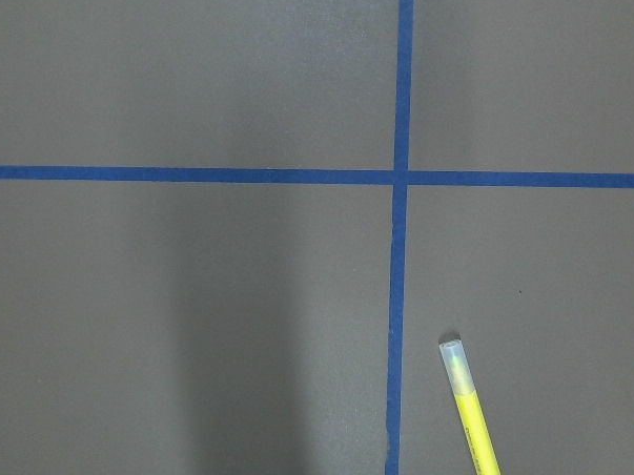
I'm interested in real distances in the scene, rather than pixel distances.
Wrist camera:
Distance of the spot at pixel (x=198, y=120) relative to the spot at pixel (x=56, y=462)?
11.0 inches
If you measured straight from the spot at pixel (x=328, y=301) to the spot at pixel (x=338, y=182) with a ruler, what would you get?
3.4 inches
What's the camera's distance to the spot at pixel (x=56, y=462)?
14.3 inches
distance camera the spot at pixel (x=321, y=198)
13.6 inches
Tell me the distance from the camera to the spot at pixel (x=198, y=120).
13.7 inches
